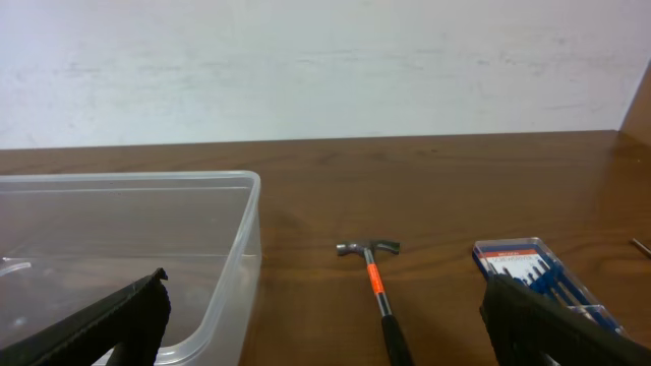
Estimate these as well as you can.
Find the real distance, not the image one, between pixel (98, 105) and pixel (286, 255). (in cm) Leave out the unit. 48.0
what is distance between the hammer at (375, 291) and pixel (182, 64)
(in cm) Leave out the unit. 47.7
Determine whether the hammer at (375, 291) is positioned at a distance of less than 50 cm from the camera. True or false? true
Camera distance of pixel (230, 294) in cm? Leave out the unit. 20.2
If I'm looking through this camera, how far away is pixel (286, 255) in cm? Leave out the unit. 35.1
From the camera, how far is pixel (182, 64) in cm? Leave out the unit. 54.6
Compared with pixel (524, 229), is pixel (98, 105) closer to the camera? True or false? false
